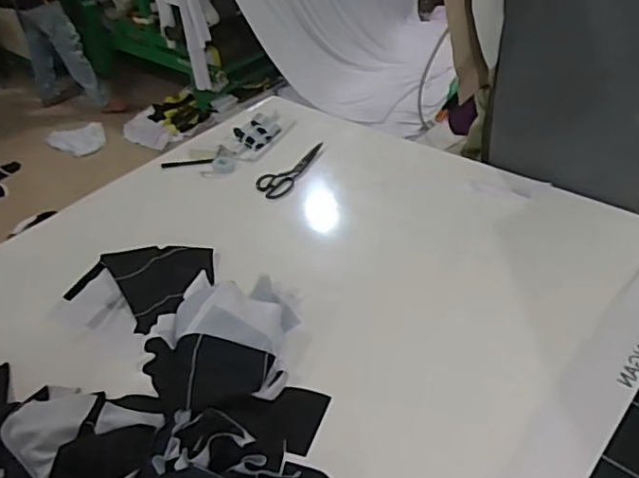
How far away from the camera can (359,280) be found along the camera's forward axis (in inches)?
40.74

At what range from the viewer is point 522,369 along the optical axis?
2.798 feet

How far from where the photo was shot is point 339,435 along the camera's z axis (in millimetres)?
804

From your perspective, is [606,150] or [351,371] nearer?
[351,371]

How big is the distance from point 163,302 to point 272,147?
0.538 meters

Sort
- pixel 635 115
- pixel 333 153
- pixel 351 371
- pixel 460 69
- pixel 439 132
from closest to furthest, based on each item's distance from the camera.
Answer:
pixel 351 371 → pixel 635 115 → pixel 460 69 → pixel 333 153 → pixel 439 132

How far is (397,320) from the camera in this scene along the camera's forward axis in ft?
3.155

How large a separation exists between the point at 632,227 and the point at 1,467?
1051 mm

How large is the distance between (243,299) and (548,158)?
668 millimetres

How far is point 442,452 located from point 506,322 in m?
0.253

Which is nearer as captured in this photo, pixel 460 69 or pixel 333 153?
pixel 460 69

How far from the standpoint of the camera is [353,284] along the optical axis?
3.368 ft

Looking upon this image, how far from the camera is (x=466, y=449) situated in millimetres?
773

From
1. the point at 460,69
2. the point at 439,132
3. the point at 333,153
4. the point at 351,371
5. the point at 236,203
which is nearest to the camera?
the point at 351,371

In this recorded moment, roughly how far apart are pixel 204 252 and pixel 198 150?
0.395 m

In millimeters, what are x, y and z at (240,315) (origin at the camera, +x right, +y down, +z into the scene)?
(-117, 114, 885)

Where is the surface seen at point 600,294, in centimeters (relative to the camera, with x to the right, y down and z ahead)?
(45.1, 8.9, 93.8)

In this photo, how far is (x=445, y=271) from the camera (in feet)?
3.390

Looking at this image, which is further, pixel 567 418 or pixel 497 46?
pixel 497 46

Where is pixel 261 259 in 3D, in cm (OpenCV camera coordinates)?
(-10.6, 3.7, 108.3)

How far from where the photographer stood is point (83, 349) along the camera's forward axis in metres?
0.998

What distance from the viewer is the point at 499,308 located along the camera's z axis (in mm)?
955

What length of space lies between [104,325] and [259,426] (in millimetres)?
366
